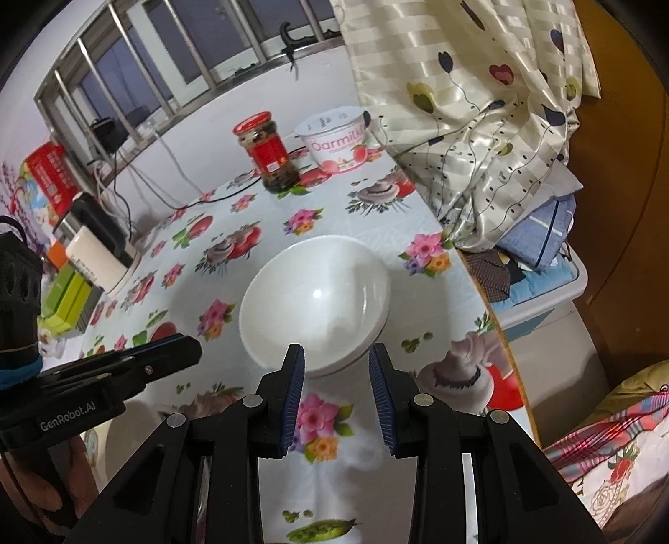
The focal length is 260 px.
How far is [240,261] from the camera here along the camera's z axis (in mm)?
330

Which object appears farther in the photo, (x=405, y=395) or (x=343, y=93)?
(x=343, y=93)

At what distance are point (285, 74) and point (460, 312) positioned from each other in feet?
2.00

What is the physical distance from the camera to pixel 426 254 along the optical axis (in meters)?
0.23

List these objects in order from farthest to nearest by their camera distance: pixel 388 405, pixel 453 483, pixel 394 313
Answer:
pixel 394 313 > pixel 388 405 > pixel 453 483

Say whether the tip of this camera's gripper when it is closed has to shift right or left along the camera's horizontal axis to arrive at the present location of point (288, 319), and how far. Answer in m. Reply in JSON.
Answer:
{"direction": "left", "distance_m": 0.037}

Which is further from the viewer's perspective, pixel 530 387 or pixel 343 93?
pixel 530 387

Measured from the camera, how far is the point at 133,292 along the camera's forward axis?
413mm

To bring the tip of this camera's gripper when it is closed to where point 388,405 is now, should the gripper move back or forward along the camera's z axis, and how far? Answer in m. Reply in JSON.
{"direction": "back", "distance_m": 0.050}

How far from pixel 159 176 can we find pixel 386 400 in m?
0.81

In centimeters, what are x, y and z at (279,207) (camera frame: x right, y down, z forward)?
(-8.5, -12.0, 38.1)

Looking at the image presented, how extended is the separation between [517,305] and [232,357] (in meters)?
0.57

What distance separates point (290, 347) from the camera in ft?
0.38

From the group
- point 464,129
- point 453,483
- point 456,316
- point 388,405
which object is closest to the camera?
point 453,483

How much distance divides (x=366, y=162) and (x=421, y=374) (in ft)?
1.12

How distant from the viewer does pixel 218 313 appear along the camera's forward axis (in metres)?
0.28

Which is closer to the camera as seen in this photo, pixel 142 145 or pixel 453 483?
pixel 453 483

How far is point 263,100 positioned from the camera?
0.49 m

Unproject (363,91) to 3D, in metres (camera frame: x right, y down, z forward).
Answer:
(0.063, -0.414, 0.437)

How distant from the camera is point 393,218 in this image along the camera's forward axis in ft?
0.93

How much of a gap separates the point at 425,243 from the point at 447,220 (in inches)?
10.91

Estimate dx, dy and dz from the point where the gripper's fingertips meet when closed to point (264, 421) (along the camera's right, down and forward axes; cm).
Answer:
(-2.3, 0.7, -5.9)

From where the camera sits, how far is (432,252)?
23.2 cm

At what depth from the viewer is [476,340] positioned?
17.0 cm

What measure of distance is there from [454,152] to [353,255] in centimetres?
35.6

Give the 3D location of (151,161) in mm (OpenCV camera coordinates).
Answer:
(-528, -356, 541)

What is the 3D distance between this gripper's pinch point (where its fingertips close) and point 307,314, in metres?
0.08
